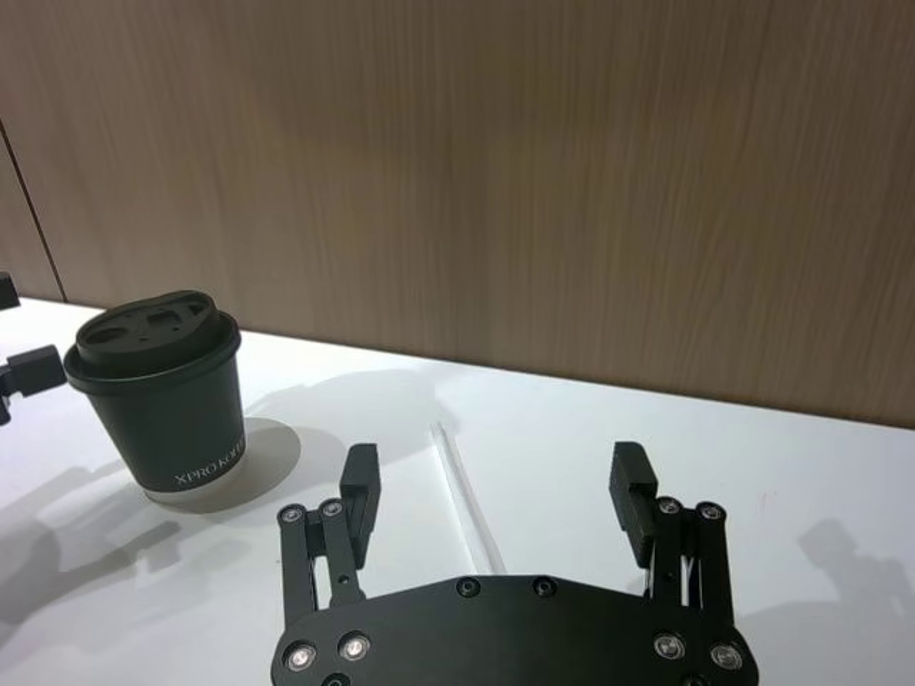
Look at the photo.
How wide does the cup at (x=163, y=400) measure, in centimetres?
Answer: 8.4 centimetres.
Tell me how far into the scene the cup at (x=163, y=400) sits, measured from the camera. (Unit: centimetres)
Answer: 28.9 centimetres.
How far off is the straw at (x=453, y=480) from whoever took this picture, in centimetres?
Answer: 34.5 centimetres.
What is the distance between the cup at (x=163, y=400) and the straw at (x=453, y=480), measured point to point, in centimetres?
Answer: 16.9 centimetres.
